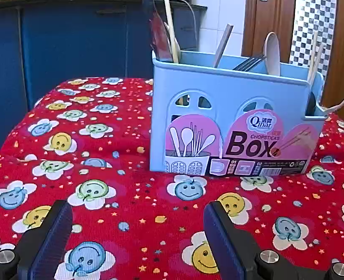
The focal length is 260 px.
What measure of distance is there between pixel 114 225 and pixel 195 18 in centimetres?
155.4

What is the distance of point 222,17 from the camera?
1.492 metres

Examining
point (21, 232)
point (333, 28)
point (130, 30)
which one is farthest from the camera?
point (333, 28)

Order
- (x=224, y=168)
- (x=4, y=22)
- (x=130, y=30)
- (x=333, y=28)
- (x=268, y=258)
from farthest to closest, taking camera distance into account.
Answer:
(x=333, y=28) → (x=130, y=30) → (x=4, y=22) → (x=224, y=168) → (x=268, y=258)

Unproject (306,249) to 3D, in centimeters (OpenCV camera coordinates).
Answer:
(10.9, 8.6, 17.3)

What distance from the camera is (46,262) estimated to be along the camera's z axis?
7.5 centimetres

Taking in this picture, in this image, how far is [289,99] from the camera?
0.222 m

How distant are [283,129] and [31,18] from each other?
2.219 feet

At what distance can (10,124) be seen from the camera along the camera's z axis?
63.3cm

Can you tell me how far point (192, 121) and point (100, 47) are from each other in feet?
2.495

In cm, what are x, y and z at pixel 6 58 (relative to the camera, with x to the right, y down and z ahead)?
(-42.8, -21.7, 55.6)

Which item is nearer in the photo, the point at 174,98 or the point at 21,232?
the point at 21,232

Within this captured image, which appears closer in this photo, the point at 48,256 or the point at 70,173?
the point at 48,256

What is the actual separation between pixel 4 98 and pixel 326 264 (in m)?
0.745

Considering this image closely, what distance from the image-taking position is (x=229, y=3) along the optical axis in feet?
4.685

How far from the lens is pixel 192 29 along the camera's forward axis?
147.0cm

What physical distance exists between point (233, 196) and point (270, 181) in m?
0.053

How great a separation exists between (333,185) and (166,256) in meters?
0.204

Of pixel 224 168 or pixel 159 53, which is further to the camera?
pixel 224 168

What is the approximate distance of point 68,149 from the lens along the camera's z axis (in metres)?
0.295

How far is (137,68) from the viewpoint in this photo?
43.63 inches

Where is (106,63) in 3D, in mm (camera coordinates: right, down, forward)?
(-241, -287, 916)

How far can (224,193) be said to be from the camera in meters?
0.233
